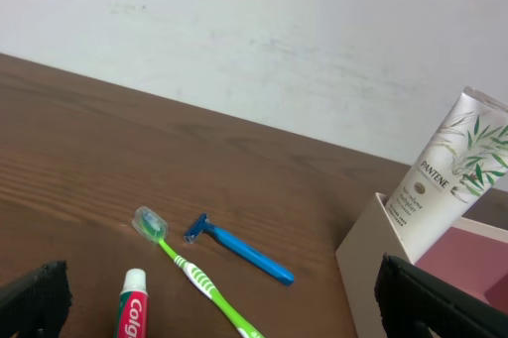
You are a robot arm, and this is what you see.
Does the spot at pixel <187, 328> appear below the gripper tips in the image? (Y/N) Y.
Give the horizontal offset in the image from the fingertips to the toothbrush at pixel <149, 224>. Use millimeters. Left 66 millimeters.
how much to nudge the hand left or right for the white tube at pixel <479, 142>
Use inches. Right 8 inches.
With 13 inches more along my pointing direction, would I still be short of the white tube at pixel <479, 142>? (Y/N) N.
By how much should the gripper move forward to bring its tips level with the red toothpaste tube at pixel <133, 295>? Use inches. 4 inches.
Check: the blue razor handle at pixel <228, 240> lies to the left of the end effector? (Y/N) N.
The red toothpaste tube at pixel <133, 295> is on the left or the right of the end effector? Left.
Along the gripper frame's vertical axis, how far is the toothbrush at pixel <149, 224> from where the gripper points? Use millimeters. Down 121 millimeters.
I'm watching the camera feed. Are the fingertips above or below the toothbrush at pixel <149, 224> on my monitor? Below.
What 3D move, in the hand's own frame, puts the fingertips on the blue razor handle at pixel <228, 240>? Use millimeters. Right 12 millimeters, down 143 millimeters and forward 187 millimeters.
